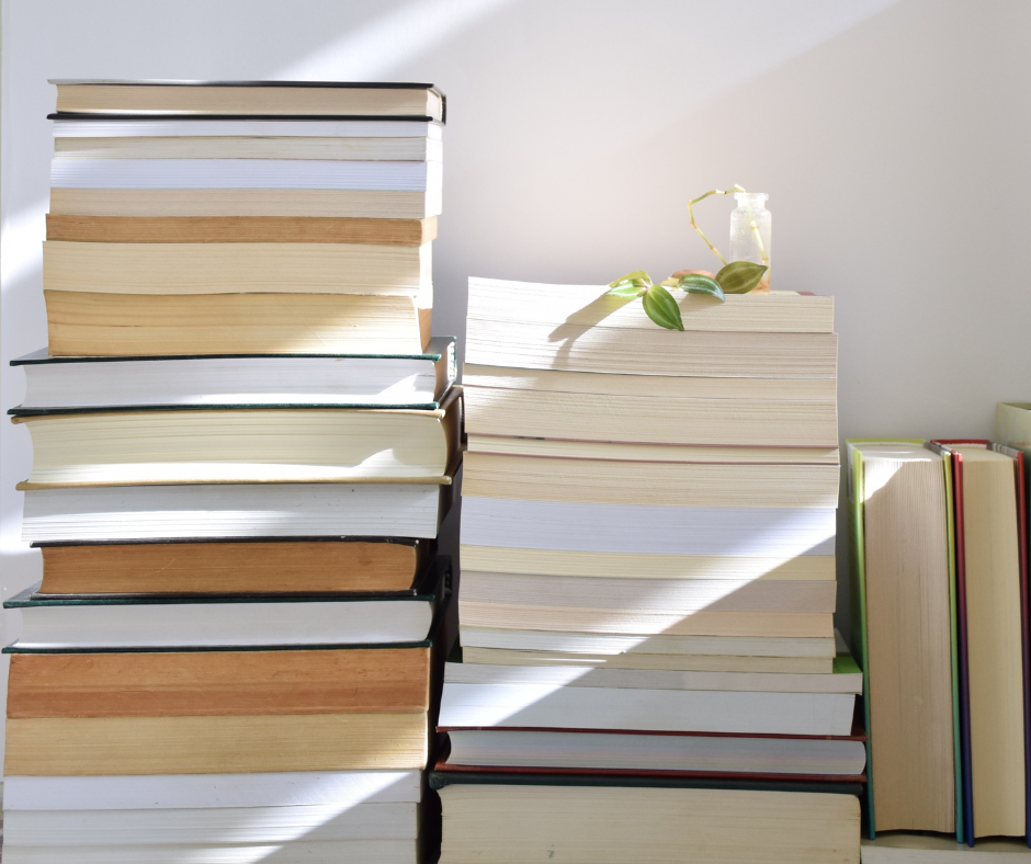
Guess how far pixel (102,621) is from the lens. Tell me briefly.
Estimated at 0.714 meters.
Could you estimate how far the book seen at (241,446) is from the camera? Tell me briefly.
Around 0.705 meters.
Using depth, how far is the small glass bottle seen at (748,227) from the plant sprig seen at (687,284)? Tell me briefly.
Roughly 0.084 meters.
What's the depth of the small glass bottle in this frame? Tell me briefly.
0.764 meters from the camera.
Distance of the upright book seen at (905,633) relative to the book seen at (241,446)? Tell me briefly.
Approximately 0.363 meters.
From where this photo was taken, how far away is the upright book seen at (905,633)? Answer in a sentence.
The camera is 0.740 meters from the upright book seen at (905,633).
